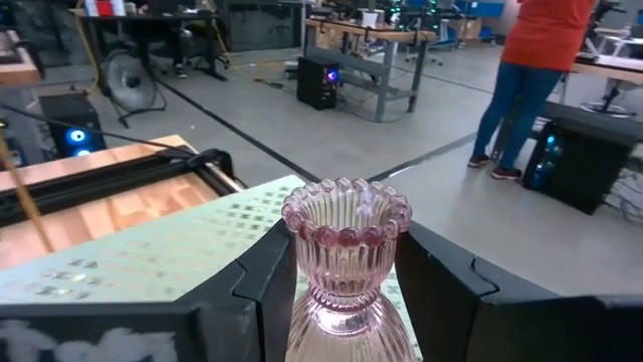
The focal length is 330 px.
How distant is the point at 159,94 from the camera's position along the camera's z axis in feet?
11.149

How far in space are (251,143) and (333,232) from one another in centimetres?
271.8

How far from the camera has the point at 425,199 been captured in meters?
2.201

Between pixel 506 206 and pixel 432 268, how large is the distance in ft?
8.127

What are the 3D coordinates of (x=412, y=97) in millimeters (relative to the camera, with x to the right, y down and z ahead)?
(1033, -925, 3598)

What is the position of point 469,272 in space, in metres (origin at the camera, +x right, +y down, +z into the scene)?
(0.031, 0.019, 0.067)

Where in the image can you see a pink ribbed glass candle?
(347, 252)

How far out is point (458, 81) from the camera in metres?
4.817

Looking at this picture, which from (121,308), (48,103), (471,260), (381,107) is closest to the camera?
(121,308)

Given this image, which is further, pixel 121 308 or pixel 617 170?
pixel 617 170

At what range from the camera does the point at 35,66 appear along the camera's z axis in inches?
48.64

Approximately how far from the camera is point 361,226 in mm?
116

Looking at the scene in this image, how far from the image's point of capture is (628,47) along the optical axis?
2104mm

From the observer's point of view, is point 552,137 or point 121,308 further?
point 552,137

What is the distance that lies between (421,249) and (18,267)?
24.9 centimetres

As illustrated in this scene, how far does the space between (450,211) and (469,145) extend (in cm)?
119.2

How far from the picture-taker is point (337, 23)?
3342 millimetres

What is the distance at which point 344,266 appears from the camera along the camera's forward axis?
98mm
